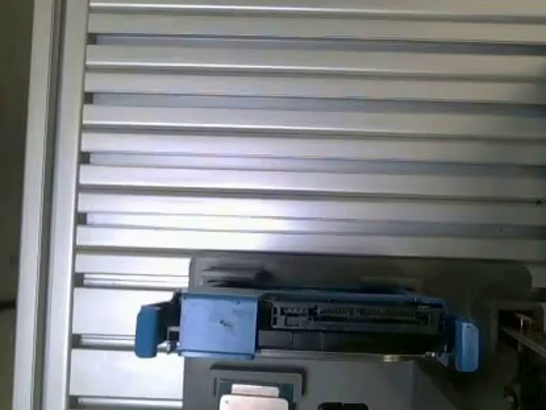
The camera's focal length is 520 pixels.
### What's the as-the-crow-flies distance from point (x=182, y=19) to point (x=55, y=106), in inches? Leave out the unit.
4.1

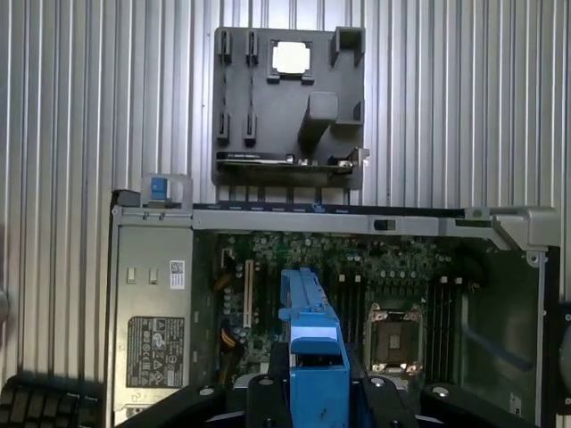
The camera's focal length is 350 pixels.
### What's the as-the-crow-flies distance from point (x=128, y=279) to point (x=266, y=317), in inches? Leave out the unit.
8.1

